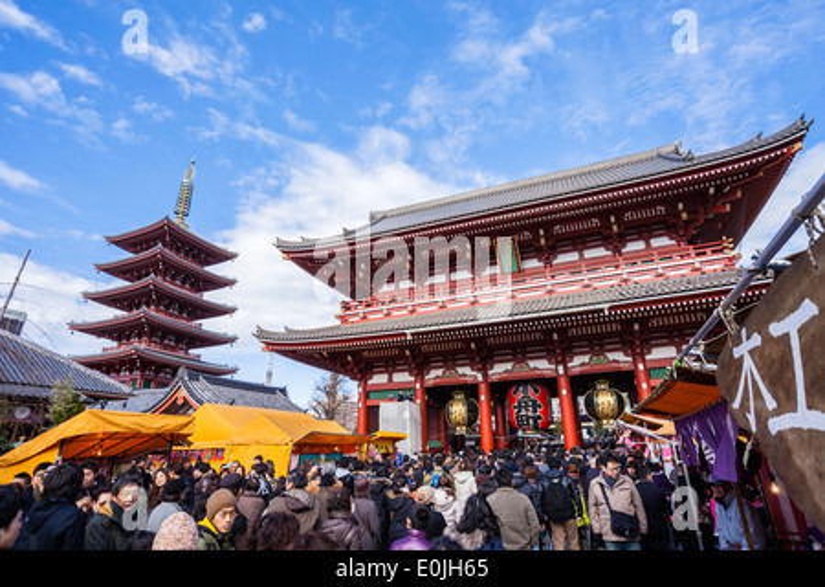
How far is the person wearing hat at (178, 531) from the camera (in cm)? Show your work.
Edge pixels: (153, 540), (198, 540)
Real span ≈ 29.1 cm
Span in pixels = 198 - 153 = 45 px
Focal length ≈ 400 px
Distance from the camera = focal length × real span / span in pixels = 400 × 29.1 / 45 = 258.7 cm
